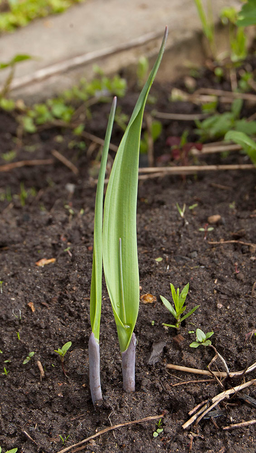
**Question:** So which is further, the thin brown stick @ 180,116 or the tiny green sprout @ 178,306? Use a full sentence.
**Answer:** Given the thin brown stick @ 180,116 and the tiny green sprout @ 178,306, the farther one from the lens is the thin brown stick.

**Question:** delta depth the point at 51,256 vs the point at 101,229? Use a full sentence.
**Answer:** Relative to the point at 101,229, the point at 51,256 is further back by 105 mm.

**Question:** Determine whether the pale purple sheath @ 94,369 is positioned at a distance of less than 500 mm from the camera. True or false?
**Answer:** true

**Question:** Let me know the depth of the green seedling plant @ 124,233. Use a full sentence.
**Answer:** Relative to the camera, the green seedling plant @ 124,233 sits at a depth of 254 mm.

